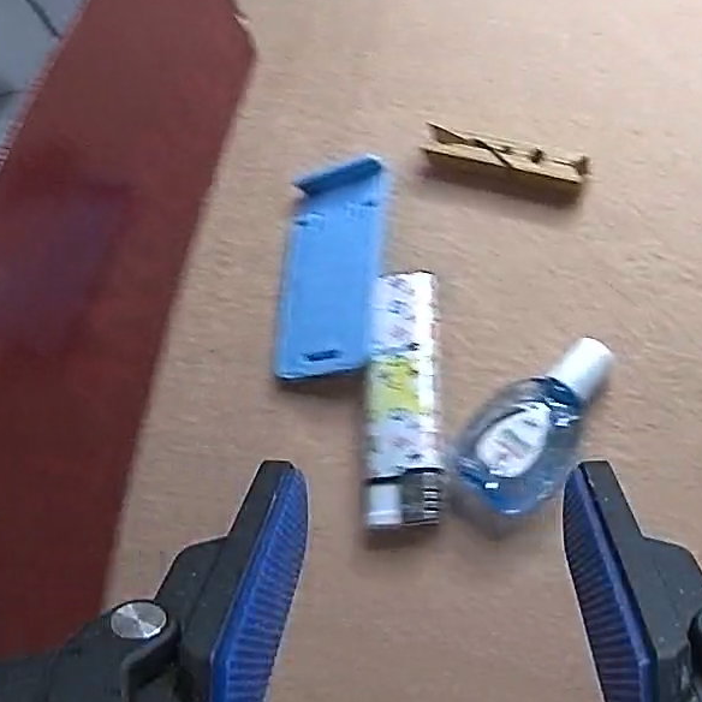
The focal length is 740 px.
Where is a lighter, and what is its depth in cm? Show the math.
Pixel: (400, 399)
Endpoints: (363, 402), (439, 402)
Span in the image = 439 − 363 = 76 px
True span ≈ 2.3 cm
Depth = focal length × true span / span in the image = 740 × 2.3 / 76 = 22.4 cm
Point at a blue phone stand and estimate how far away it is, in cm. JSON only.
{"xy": [334, 285], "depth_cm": 24.5}
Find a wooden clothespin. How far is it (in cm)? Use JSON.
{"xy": [509, 165], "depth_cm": 25.1}
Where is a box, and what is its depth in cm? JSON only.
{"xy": [58, 285], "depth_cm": 20.2}
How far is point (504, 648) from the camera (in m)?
0.19
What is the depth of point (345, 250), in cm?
25.0
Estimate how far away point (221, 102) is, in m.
0.29
